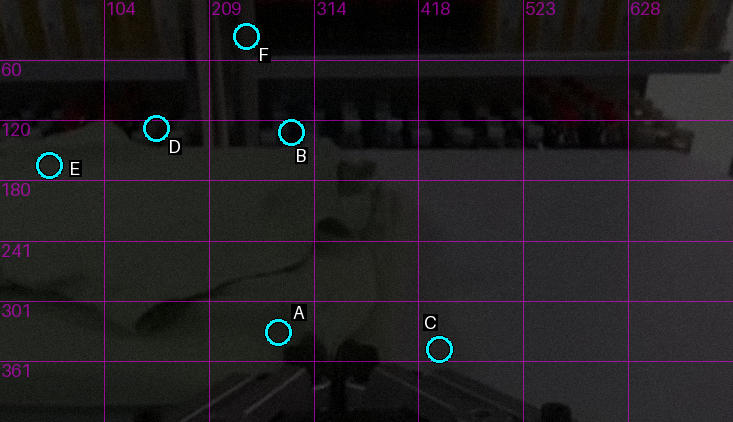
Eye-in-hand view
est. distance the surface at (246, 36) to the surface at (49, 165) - 729 mm
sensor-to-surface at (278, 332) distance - 268 mm
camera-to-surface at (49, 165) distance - 445 mm
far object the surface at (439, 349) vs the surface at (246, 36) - the surface at (246, 36)
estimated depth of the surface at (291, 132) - 1266 mm
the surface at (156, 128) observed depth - 1242 mm
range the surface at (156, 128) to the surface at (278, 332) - 1072 mm
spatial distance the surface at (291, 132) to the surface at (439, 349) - 1041 mm
